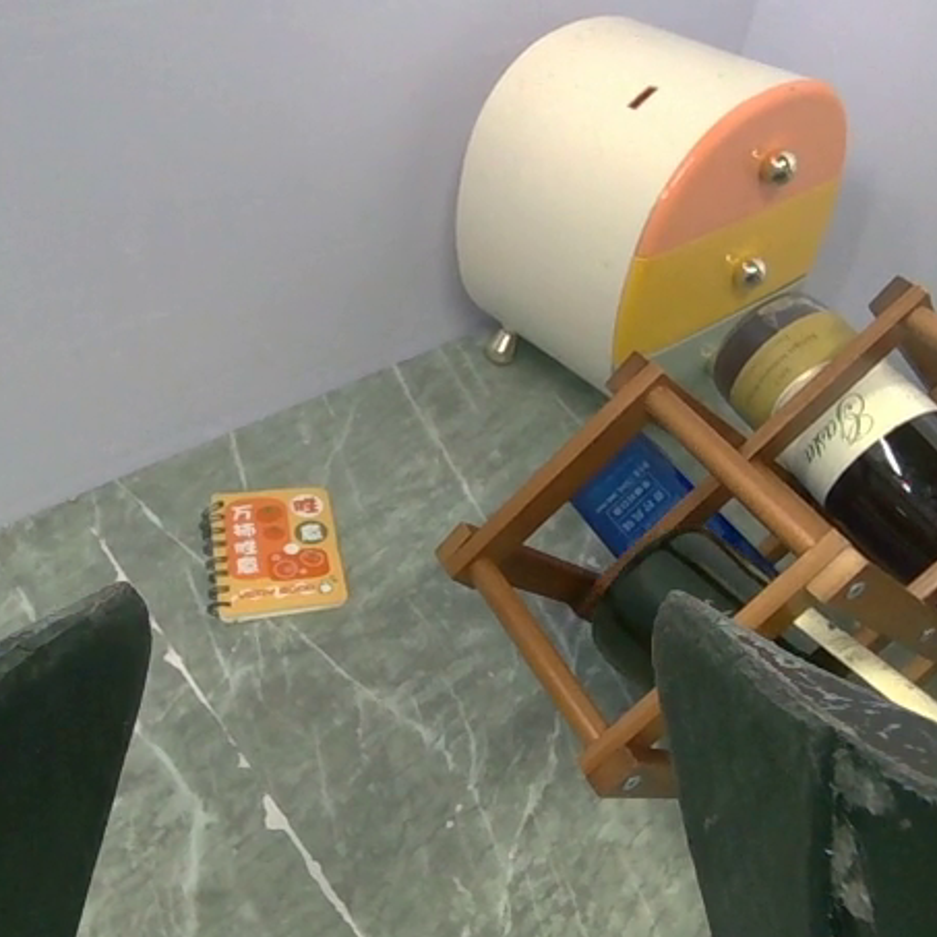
In the gripper's forward direction, the gap from the tips to the rack at column 551, row 487 measures 16 centimeters.
Relative to the gripper, the rack at column 551, row 487 is on the right.
